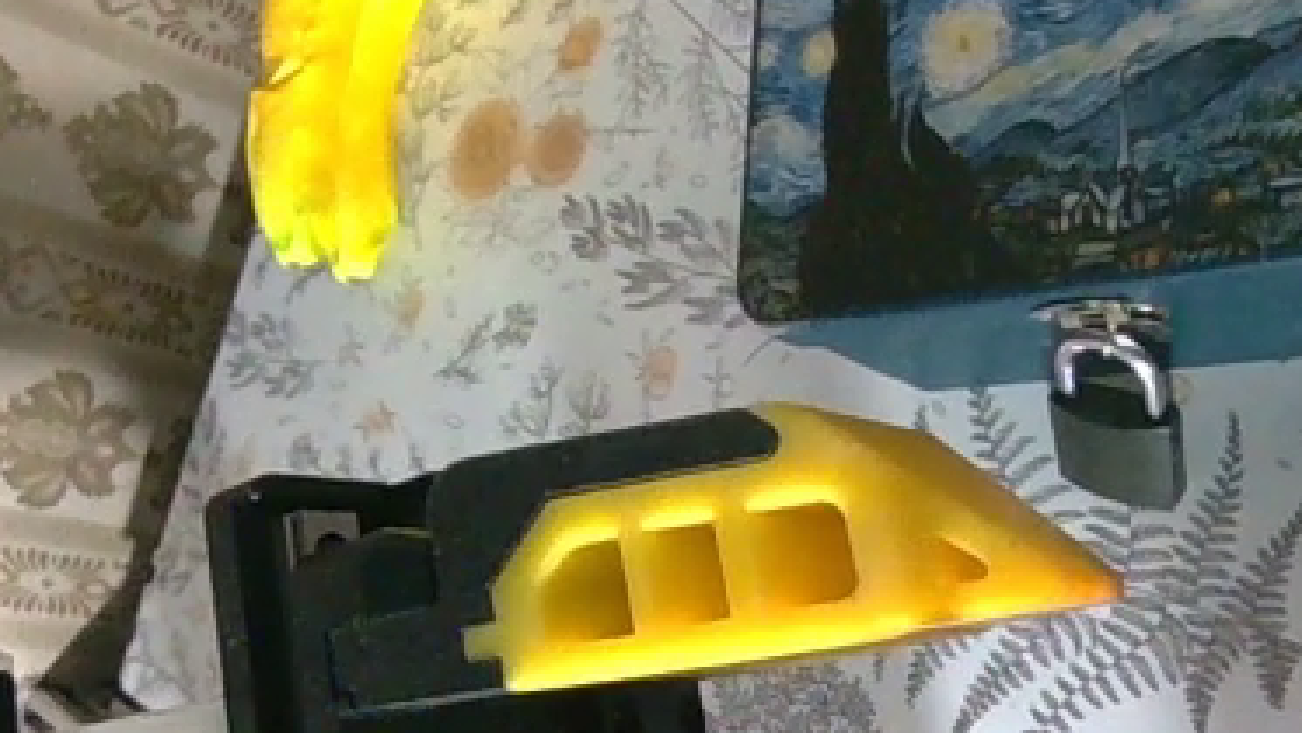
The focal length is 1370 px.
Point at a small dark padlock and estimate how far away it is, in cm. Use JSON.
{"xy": [1122, 445], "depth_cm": 32.2}
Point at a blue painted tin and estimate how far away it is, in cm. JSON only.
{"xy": [1174, 8], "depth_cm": 27.4}
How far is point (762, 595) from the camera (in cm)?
13.7
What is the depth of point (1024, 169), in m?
0.29
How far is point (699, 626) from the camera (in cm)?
13.9
